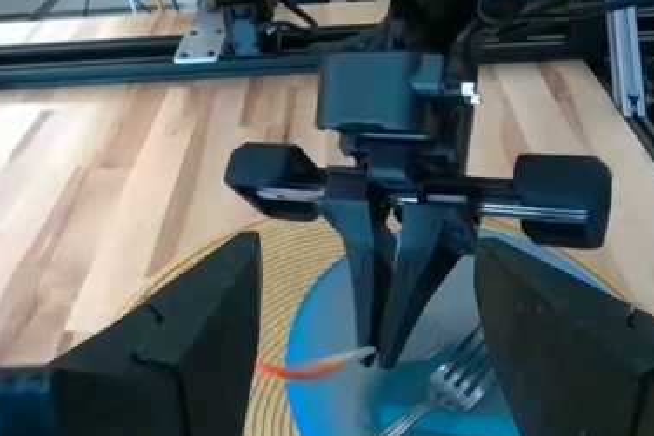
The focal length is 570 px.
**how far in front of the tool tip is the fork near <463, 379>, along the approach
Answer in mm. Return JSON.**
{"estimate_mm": 155}

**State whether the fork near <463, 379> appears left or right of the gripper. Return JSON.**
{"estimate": "right"}

